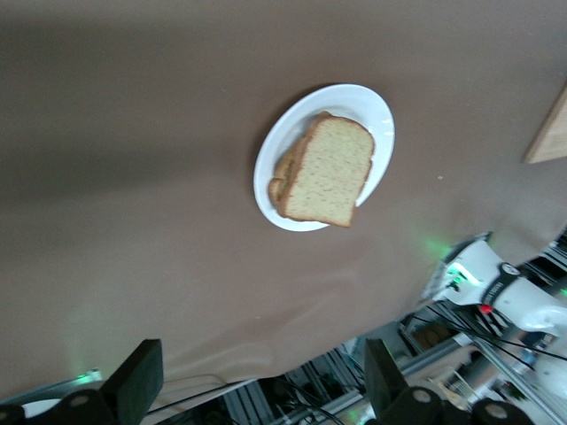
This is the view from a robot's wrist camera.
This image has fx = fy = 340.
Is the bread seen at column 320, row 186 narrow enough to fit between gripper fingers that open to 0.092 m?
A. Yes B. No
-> B
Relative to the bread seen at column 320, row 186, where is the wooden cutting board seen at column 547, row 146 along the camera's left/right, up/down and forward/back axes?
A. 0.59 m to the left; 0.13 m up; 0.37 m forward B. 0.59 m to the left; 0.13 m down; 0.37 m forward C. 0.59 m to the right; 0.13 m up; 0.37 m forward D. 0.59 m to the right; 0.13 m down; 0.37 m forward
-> C
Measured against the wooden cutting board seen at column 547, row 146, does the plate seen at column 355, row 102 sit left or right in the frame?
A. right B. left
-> B
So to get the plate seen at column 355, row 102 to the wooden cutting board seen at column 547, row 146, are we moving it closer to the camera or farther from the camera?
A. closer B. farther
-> B
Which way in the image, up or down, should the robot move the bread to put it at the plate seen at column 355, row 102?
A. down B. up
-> B
